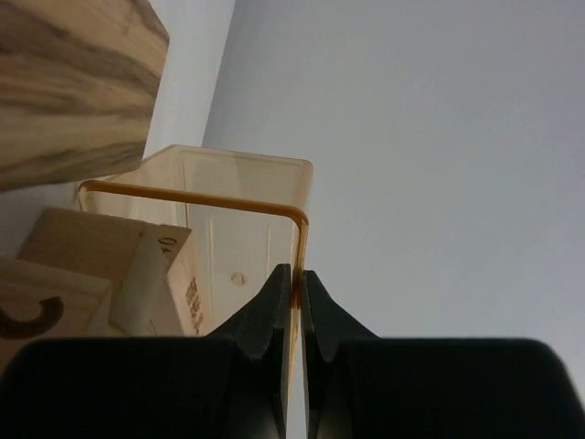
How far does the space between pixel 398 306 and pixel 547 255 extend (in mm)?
280

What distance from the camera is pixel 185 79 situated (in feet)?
0.829

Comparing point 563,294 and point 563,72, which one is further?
point 563,294

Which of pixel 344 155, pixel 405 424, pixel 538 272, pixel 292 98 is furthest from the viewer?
pixel 538 272

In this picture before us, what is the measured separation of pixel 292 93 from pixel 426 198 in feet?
0.909

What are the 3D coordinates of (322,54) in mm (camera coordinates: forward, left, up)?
(491, -32, 233)

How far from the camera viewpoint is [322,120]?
1.744ft

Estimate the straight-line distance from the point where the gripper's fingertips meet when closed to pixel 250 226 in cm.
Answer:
3.9

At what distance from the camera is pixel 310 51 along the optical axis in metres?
0.488

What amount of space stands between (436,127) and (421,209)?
136 mm

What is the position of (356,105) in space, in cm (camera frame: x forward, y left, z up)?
(52.6, -8.3, 17.3)

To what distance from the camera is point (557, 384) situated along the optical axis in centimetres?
3.1

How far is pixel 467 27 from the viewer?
489 millimetres

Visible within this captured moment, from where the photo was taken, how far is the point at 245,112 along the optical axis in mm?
518

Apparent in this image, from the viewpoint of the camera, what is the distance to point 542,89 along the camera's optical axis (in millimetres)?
527

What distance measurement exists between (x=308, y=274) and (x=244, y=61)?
0.434 m

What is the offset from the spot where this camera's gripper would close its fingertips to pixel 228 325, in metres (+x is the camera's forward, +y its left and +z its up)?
(-0.062, 0.014, -0.003)

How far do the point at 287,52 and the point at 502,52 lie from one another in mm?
305

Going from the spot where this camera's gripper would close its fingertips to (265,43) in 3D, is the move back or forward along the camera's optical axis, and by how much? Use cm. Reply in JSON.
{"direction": "forward", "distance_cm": 32.9}

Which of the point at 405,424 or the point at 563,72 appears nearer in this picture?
the point at 405,424

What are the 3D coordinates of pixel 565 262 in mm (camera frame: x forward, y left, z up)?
(651, -487, -71)

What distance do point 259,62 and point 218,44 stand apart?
0.135 m

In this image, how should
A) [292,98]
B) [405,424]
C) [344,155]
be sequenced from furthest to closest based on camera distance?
[344,155], [292,98], [405,424]

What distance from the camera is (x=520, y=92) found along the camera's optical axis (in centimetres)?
52.9

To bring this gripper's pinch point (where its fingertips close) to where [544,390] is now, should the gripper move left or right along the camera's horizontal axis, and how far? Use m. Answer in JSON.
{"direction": "right", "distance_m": 0.024}

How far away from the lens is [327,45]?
486 millimetres

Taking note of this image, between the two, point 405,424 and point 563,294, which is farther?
point 563,294
